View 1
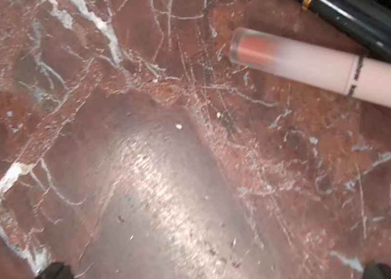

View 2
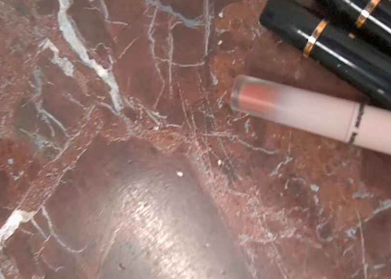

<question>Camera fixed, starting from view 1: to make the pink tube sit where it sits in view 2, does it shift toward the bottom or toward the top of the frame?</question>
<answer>toward the bottom</answer>
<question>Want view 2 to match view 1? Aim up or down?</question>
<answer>down</answer>
